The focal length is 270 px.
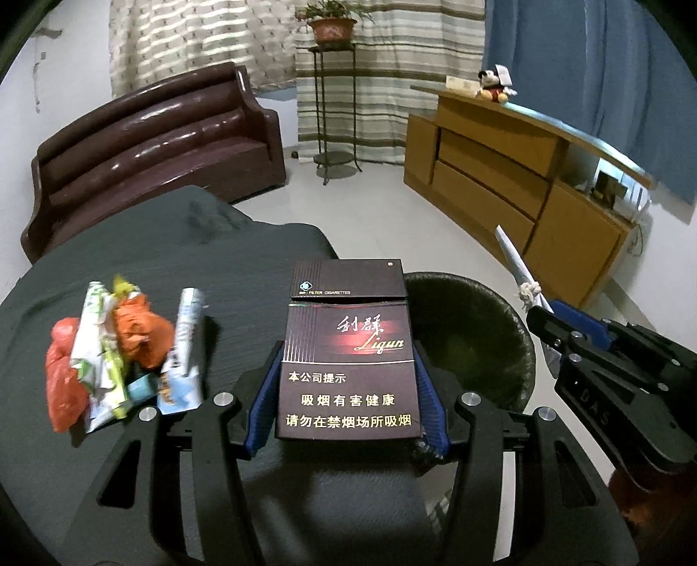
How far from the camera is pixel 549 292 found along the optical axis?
0.835 meters

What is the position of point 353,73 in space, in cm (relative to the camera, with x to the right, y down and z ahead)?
(2.8, -134.1, 134.6)

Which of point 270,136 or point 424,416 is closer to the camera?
point 424,416

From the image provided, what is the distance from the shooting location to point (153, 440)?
0.161 ft

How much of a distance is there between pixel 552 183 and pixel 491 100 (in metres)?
0.483

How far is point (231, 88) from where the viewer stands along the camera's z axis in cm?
145.3

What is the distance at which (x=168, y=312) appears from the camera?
0.180 m

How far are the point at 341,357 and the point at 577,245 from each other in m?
0.953

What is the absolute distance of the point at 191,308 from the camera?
5.68 inches

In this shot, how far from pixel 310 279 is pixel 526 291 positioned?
13.7 centimetres

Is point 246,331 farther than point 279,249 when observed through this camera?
No

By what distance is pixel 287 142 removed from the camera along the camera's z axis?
2.001 metres

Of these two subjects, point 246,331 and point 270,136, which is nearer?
point 246,331

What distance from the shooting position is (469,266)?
3.571 feet

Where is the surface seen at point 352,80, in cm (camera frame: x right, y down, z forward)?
(1.8, -136.2, 144.3)

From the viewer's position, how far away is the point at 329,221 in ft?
4.471

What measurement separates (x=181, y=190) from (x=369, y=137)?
168.5cm

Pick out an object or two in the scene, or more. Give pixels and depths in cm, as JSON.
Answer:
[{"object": "dark table", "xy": [244, 261], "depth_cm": 22.1}, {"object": "cigarette pack", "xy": [349, 348], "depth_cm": 10.6}, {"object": "black-lined trash bin", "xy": [484, 348], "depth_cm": 31.7}]
